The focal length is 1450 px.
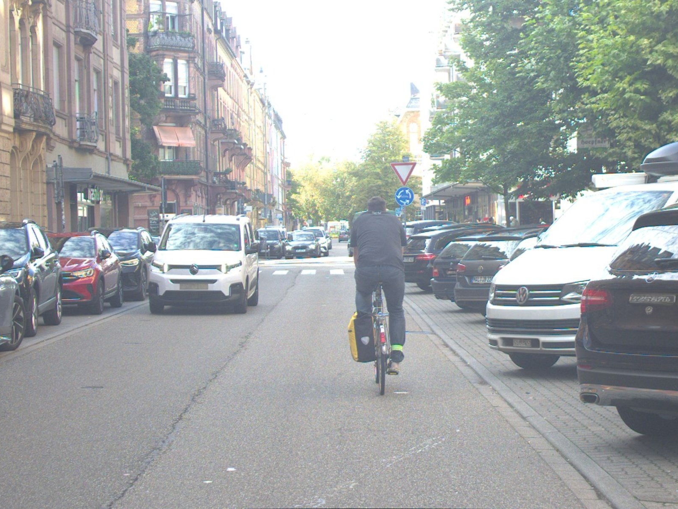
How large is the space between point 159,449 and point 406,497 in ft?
8.21

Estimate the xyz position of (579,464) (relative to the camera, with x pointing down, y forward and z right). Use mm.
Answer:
(1337, 9304, 1544)

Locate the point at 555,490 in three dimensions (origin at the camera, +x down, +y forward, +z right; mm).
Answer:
(1361, 8445, 1259)

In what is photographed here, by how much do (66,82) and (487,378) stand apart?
2886 centimetres

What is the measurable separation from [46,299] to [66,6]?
2201cm

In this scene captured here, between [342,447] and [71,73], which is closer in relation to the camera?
[342,447]

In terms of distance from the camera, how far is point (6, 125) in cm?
3515

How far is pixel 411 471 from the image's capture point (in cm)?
907

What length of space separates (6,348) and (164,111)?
188 ft

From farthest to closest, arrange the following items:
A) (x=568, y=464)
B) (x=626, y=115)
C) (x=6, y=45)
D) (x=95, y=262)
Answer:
(x=626, y=115) > (x=6, y=45) > (x=95, y=262) > (x=568, y=464)

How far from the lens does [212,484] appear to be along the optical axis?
28.7ft

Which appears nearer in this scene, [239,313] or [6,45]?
[239,313]

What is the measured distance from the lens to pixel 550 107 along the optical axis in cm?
4329

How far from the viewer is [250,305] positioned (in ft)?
87.1

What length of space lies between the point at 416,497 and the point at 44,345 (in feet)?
38.6

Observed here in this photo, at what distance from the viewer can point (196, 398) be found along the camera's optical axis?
13363mm

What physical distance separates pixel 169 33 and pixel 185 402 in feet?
221

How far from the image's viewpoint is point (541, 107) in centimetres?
4290

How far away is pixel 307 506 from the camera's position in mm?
8010

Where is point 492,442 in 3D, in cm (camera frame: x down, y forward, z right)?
(134, 1041, 110)

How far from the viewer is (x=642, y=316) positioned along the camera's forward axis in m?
9.16

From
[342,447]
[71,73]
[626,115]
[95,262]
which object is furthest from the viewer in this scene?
[71,73]
